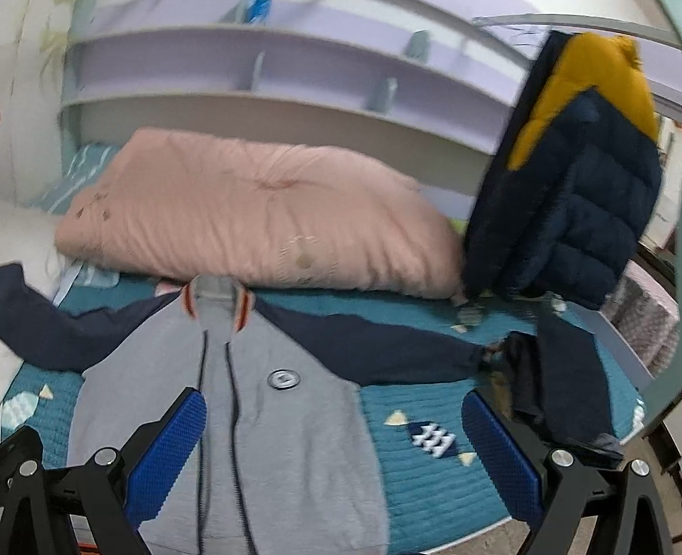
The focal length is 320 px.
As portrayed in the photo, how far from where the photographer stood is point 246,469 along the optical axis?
14.13 inches

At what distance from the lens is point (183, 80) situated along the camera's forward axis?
87.2 cm

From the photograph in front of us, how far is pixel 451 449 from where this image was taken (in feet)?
1.512

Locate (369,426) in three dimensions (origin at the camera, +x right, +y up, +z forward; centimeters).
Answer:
(4.7, -23.6, 47.3)

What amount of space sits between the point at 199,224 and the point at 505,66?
1395 mm

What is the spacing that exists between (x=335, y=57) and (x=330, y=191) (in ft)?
2.077

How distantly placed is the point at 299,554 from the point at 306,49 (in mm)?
1289

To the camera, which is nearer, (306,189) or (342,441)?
(342,441)

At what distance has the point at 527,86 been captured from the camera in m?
0.562

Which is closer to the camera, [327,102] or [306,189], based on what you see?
[306,189]

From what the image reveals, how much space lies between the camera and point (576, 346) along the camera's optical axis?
1.759ft

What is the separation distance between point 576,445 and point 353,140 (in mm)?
1115

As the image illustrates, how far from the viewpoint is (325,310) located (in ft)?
2.281

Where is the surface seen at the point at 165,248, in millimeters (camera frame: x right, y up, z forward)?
(-357, 64, 582)

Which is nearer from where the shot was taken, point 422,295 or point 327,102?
point 422,295

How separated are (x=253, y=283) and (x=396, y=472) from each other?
1.522ft

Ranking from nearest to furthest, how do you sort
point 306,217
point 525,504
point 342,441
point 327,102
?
point 525,504 → point 342,441 → point 306,217 → point 327,102

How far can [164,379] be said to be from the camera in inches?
17.51

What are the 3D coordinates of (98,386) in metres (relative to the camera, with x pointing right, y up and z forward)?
(-0.387, -0.166, 0.382)

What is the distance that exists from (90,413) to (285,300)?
0.463 meters

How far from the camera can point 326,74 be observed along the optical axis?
970mm

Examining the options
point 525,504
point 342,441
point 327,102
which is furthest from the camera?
point 327,102

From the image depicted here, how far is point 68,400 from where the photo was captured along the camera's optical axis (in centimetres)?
34.3
